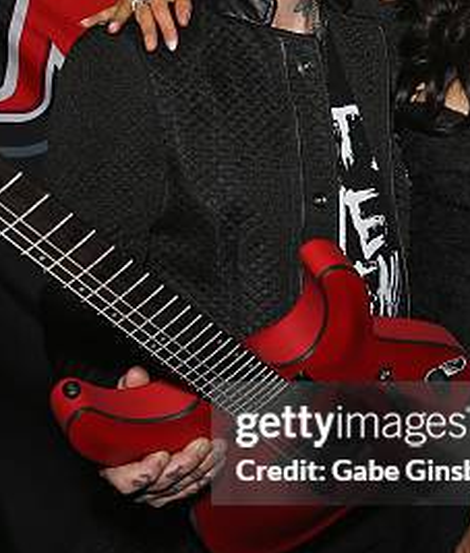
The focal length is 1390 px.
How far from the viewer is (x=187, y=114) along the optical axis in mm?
2053

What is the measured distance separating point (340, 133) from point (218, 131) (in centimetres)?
21

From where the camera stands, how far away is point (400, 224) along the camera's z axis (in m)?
2.27

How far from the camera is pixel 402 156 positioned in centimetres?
227

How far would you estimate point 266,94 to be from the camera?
6.97 ft

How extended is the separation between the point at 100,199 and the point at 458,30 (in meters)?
0.64

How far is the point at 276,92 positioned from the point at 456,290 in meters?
0.43

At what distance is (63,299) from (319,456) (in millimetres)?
465

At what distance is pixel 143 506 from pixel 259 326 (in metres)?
0.37

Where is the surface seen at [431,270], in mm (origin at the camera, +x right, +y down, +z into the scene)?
(319, -11, 2262)

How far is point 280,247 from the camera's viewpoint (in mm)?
2130

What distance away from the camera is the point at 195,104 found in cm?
206

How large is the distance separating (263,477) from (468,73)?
688 millimetres

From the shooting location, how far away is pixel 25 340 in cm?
378

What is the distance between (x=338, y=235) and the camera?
2.15 metres

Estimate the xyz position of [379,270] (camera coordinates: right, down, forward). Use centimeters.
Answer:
(23, -1, 219)

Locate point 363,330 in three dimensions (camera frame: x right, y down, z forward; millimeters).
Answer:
(187, 78, 2032)

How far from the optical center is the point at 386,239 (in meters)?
2.22
